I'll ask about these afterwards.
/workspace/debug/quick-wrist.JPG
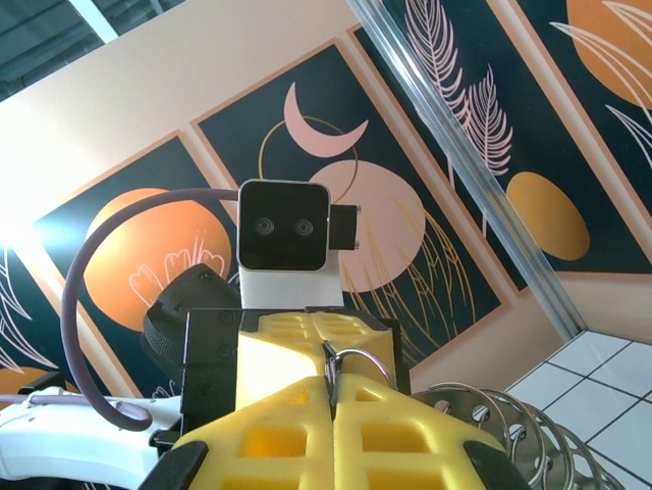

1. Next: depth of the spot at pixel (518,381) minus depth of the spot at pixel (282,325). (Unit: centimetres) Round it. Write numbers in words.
fifty-nine centimetres
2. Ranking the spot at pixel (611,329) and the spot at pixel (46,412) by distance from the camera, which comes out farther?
the spot at pixel (611,329)
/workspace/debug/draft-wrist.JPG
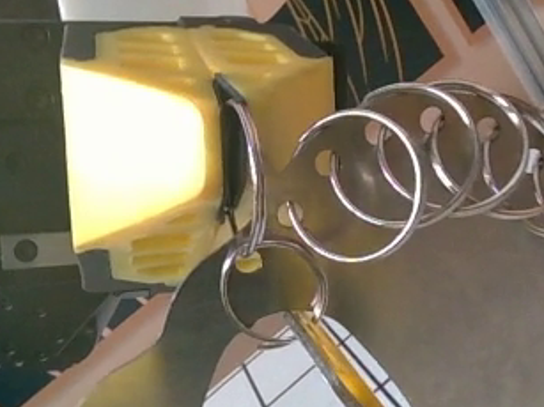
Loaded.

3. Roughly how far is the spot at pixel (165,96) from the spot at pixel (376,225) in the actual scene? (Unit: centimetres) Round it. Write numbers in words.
four centimetres
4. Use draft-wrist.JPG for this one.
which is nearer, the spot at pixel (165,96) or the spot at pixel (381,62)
the spot at pixel (165,96)
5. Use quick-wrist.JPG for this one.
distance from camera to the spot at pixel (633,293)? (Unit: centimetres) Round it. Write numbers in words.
sixty-one centimetres
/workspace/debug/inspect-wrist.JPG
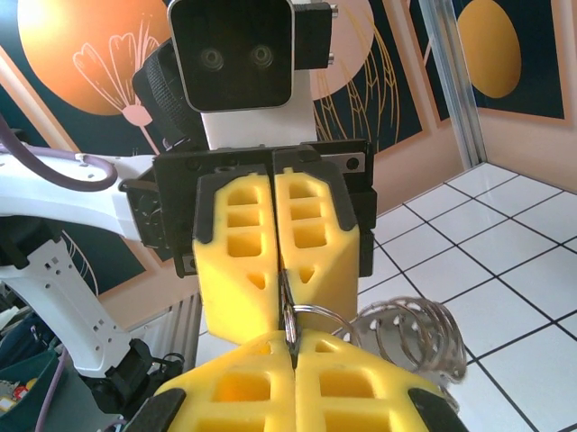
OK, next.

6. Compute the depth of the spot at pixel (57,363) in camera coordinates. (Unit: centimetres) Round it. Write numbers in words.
seventy-five centimetres
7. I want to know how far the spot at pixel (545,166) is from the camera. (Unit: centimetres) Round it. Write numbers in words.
sixty-three centimetres
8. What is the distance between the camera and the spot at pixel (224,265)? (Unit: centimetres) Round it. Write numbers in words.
ten centimetres
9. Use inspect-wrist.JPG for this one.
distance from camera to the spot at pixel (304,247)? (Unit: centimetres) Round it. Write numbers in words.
twelve centimetres
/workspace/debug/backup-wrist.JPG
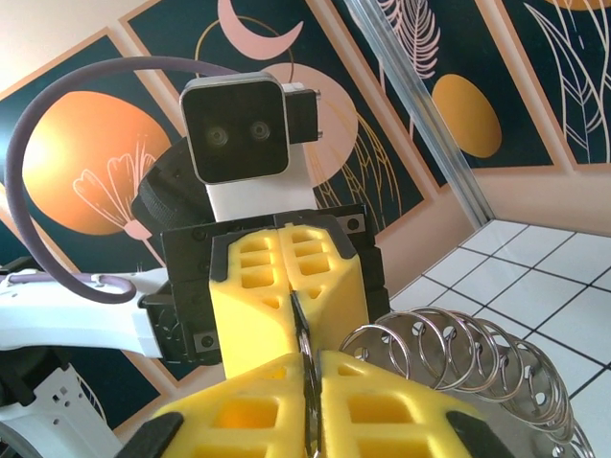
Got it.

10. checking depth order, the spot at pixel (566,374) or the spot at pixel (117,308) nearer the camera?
the spot at pixel (117,308)
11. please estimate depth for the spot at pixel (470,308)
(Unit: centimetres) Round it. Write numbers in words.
sixty-one centimetres
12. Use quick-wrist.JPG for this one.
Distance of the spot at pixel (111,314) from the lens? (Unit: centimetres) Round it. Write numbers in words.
seventy-two centimetres
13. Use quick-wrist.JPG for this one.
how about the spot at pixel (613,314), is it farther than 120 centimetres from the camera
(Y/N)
N
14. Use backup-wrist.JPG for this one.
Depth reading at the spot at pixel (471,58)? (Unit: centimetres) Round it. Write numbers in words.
sixty-two centimetres
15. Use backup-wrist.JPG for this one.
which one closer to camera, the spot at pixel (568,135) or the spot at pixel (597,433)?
the spot at pixel (597,433)
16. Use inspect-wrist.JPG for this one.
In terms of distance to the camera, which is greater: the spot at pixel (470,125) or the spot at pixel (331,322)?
the spot at pixel (470,125)
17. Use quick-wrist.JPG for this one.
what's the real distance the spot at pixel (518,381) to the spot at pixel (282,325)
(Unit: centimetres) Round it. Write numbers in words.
seventy-three centimetres
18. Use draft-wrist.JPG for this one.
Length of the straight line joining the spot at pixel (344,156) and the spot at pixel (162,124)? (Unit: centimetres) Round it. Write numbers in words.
three centimetres
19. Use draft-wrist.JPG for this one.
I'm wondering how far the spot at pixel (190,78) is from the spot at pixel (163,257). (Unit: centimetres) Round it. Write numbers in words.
four centimetres
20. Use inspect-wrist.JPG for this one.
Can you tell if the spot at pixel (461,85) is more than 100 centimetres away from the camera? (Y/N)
N
